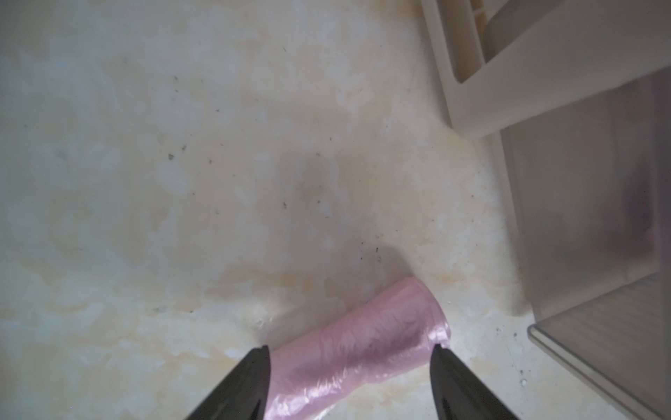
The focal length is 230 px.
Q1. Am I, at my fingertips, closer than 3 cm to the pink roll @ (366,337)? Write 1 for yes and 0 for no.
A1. 1

